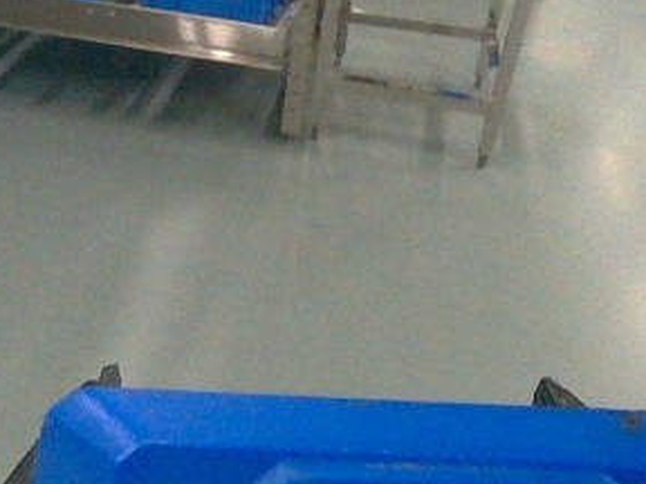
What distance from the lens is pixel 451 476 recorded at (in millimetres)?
62

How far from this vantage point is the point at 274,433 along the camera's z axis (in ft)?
0.21

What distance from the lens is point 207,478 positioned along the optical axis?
0.214ft

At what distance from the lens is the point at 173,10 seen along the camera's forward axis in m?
2.25
